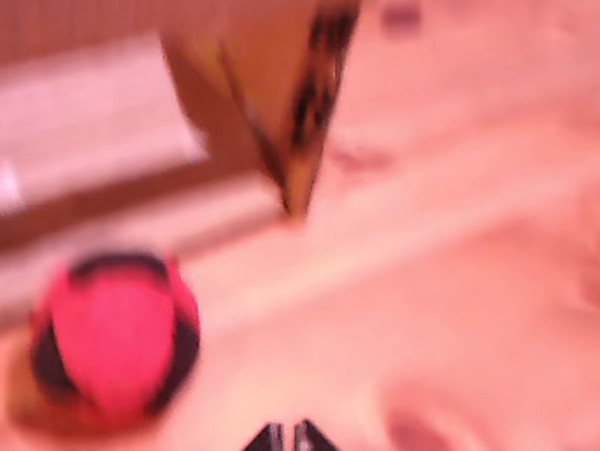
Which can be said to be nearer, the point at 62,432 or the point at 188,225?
the point at 62,432

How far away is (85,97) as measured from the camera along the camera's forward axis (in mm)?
309

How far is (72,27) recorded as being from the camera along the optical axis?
0.211m

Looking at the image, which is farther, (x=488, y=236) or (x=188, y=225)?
(x=488, y=236)

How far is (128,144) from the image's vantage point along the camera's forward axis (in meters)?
0.313

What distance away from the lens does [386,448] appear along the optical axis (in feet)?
0.882

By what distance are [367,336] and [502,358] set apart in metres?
0.053

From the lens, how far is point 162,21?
0.750 feet

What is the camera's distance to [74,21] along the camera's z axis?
0.210 m

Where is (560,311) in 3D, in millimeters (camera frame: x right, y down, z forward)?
(108, 36, 333)

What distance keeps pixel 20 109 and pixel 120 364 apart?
11.9 centimetres

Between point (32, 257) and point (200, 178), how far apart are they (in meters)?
0.076

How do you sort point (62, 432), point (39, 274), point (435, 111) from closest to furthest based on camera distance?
point (62, 432) → point (39, 274) → point (435, 111)

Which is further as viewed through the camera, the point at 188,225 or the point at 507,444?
the point at 188,225

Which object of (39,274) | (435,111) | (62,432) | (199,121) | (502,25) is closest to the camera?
(62,432)

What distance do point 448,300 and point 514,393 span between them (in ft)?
0.154

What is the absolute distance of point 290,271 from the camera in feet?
1.053

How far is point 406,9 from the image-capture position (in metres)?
0.499

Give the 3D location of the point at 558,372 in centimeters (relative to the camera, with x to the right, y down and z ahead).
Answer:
(9.9, 5.7, 30.8)

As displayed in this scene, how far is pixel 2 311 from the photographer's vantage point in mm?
273

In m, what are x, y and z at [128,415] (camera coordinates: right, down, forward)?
(-0.057, 0.063, 0.257)

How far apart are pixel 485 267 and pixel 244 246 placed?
0.104 metres

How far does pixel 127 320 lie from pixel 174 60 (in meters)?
0.138
